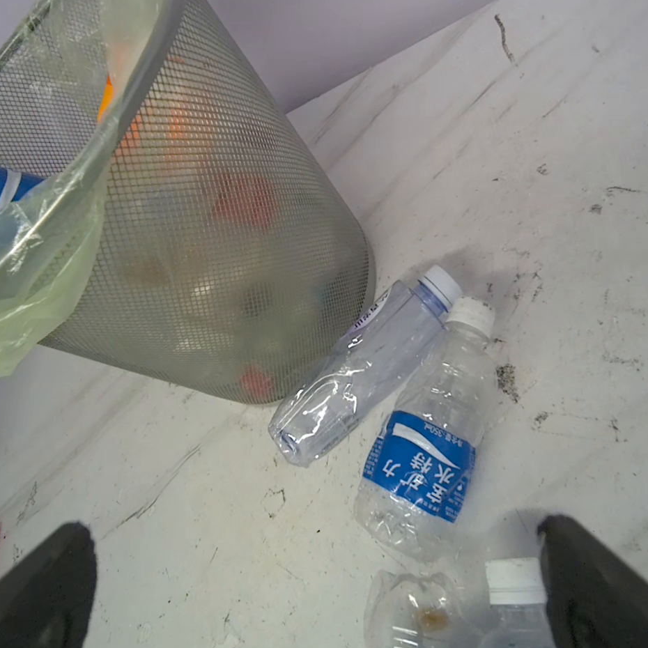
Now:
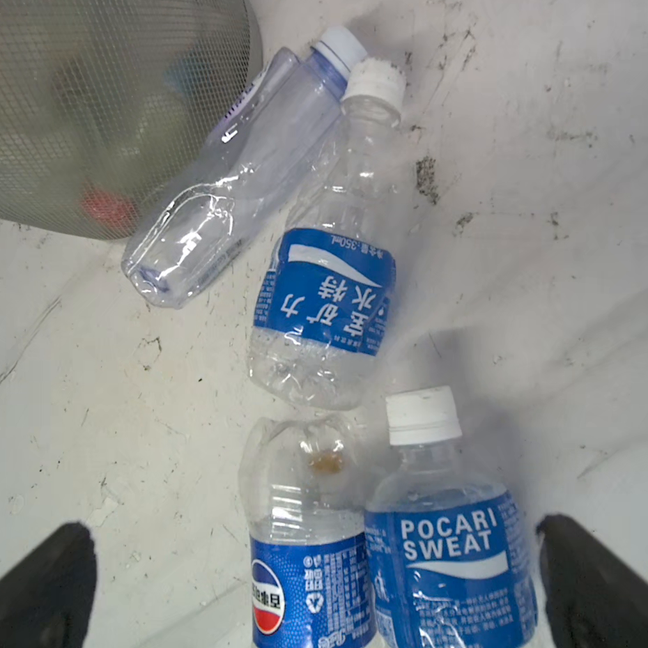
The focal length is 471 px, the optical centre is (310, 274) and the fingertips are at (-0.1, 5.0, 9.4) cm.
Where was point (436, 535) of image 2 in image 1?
out of view
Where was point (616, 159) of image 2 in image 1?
out of view
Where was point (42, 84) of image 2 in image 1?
[236, 300]
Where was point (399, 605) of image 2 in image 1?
out of view
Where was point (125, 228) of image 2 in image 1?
[266, 397]
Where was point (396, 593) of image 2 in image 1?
out of view
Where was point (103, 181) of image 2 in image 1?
[259, 363]
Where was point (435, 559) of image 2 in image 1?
out of view
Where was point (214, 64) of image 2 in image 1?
[344, 282]
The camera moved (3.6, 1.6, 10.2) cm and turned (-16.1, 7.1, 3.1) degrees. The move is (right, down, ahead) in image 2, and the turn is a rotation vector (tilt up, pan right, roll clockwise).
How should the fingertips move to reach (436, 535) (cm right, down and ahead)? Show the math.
Same point in image 1: out of view, so can't triangulate
Depth: about 17.5 cm
Right of the camera: about 4.7 cm
Down from the camera: about 9.1 cm
Offset = (right, down, depth) - fingertips = (4.7, 9.1, 17.5) - (-0.1, 5.0, 9.4) = (4.8, 4.1, 8.1) cm
Would the fingertips close on that exact spot? no
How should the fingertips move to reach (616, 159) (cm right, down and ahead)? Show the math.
Same point in image 1: out of view, so can't triangulate
Depth: about 22.3 cm
Right of the camera: about 14.5 cm
Down from the camera: about -5.1 cm
Offset = (right, down, depth) - fingertips = (14.5, -5.1, 22.3) - (-0.1, 5.0, 9.4) = (14.6, -10.1, 12.9) cm
Would the fingertips close on that exact spot? no
